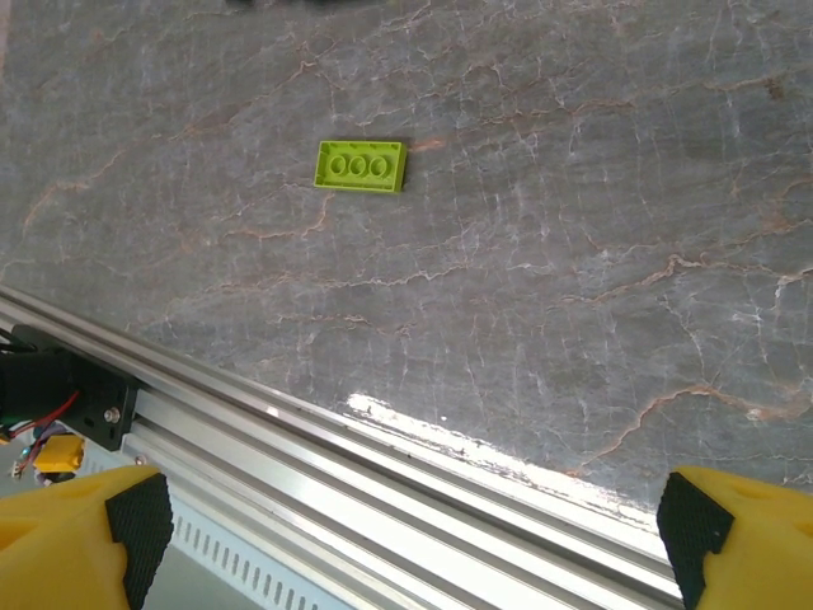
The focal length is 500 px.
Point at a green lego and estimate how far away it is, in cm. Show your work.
Location: (351, 165)
Opposite edges: (359, 190), (361, 142)
Size in the image = √((361 − 359)² + (190 − 142)²) = 48 px
Actual size ≈ 3.2 cm
Depth = focal length × actual size / size in the image = 500 × 3.2 / 48 = 33.3 cm
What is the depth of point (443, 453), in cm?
30.9
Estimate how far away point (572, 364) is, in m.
0.28
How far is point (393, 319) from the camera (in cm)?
32.7
